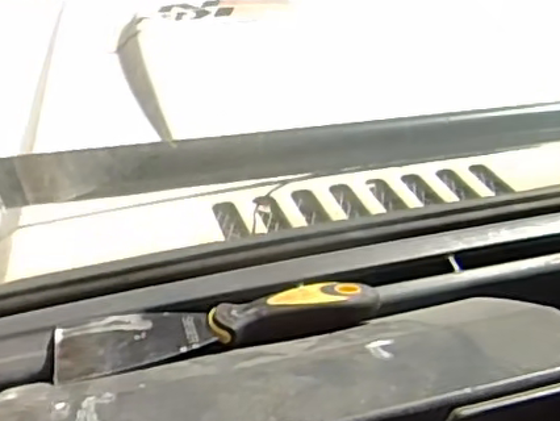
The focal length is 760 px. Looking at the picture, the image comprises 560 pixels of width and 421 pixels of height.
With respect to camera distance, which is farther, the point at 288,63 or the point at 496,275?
the point at 288,63

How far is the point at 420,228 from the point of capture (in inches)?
24.75

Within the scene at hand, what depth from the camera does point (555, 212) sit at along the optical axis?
0.658 metres

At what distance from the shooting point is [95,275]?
21.94 inches

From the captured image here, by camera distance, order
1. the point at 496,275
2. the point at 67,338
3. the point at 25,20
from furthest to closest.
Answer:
the point at 25,20 → the point at 496,275 → the point at 67,338

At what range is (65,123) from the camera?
3.005 feet

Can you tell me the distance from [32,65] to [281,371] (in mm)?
867

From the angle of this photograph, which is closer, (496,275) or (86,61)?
(496,275)

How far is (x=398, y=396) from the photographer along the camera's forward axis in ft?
1.225

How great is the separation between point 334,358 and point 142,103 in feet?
2.000

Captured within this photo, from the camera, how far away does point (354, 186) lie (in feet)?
2.584

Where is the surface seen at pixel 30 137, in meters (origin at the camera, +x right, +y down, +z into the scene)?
(-0.286, -0.084, 0.889)

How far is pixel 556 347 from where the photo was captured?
0.409 m

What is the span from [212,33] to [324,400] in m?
0.856

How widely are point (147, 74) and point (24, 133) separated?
17.4cm

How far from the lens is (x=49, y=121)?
0.923m

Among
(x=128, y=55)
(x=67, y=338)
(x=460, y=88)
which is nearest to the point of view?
(x=67, y=338)

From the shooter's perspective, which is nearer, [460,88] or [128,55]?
[460,88]

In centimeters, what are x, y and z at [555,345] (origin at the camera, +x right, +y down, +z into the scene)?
(15.1, 7.4, 41.2)

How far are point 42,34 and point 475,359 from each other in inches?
41.43

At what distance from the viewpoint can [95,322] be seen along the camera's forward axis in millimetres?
499

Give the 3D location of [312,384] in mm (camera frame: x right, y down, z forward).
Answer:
(17, 89, 389)

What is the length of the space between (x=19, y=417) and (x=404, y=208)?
1.472ft
